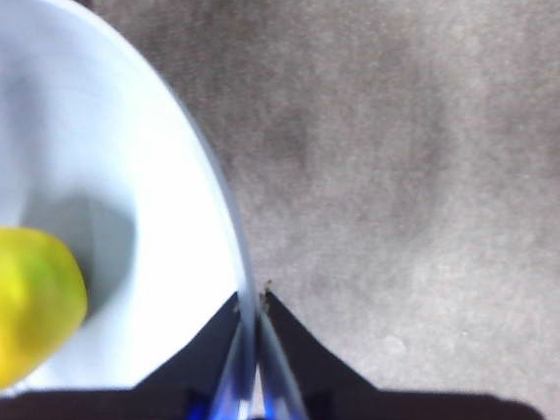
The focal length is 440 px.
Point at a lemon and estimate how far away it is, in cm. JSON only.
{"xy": [0, 308], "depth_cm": 15.4}
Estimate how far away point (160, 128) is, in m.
0.146
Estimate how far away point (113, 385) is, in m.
0.181
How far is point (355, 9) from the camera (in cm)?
19.5
